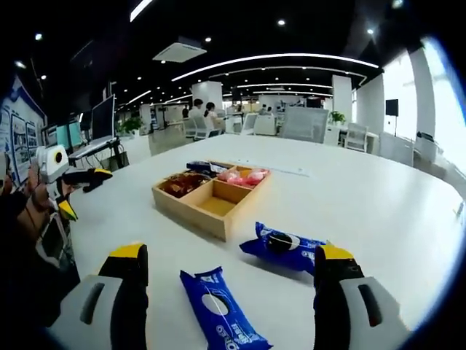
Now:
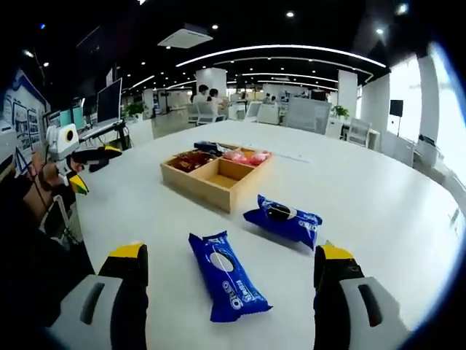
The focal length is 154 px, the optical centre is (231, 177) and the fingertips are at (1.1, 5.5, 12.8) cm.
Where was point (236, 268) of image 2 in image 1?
[231, 310]
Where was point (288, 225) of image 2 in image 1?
[290, 256]
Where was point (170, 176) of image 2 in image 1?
[162, 201]
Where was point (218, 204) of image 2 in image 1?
[213, 232]
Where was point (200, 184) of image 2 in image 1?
[192, 211]
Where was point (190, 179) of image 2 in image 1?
[181, 205]
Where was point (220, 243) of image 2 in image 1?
[213, 283]
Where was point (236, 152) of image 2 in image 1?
[231, 171]
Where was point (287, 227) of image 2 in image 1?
[289, 258]
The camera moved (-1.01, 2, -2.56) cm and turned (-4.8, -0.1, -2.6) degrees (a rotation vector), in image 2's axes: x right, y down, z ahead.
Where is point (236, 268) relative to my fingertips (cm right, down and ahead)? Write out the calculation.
Same point in image 1: (231, 310)
Lens distortion: too large to triangulate
Estimated depth ≈ 13.6 cm
Right of the camera ≈ 0.5 cm
Down from the camera ≈ 9.2 cm
Offset = (right, down, depth) - fingertips = (0.5, 9.2, 13.6) - (1.1, 5.5, 12.8) = (-0.6, 3.7, 0.8) cm
Is that point where the fingertips would close? no
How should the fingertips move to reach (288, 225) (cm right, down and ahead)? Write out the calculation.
Same point in image 1: (290, 256)
Lens distortion: too large to triangulate
Estimated depth ≈ 19.1 cm
Right of the camera ≈ 7.7 cm
Down from the camera ≈ 6.5 cm
Offset = (right, down, depth) - fingertips = (7.7, 6.5, 19.1) - (1.1, 5.5, 12.8) = (6.6, 1.0, 6.3) cm
Is that point where the fingertips would close? no
